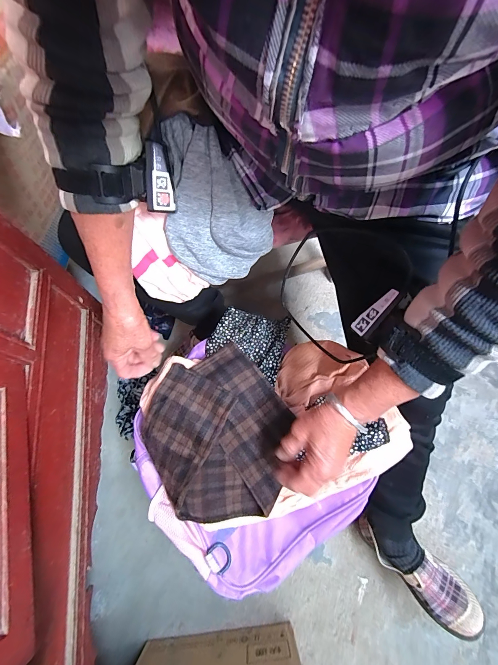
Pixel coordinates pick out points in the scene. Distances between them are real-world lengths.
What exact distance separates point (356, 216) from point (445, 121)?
17.3cm

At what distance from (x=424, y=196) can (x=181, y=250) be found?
11.22 inches

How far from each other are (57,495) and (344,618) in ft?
2.111

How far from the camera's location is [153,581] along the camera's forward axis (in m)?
0.658

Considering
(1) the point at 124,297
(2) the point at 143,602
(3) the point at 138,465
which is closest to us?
(1) the point at 124,297

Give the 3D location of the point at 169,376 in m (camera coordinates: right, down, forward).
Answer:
(-0.125, 0.068, 0.469)

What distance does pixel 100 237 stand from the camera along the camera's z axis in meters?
0.321

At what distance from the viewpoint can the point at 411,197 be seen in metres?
0.327

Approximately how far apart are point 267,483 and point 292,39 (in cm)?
45.8

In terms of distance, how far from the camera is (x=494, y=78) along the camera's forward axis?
0.171 meters

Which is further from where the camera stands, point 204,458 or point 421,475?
point 421,475

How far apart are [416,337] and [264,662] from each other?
0.637 metres

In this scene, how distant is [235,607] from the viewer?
648 mm

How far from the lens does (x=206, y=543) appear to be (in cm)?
43.5

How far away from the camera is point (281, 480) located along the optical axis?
37.2cm

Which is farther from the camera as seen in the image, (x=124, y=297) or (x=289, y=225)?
(x=289, y=225)

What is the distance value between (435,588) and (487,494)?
0.978 ft

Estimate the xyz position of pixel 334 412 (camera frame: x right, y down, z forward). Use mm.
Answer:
(96, 91, 338)

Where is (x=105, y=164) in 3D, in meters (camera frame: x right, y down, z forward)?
(-0.137, -0.160, 0.285)

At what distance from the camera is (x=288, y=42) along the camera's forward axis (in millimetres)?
137

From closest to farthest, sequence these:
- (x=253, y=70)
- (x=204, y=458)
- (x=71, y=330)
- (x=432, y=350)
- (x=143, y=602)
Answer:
(x=253, y=70) → (x=432, y=350) → (x=204, y=458) → (x=71, y=330) → (x=143, y=602)

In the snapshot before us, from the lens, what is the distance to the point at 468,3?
101 mm

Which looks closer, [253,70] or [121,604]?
[253,70]
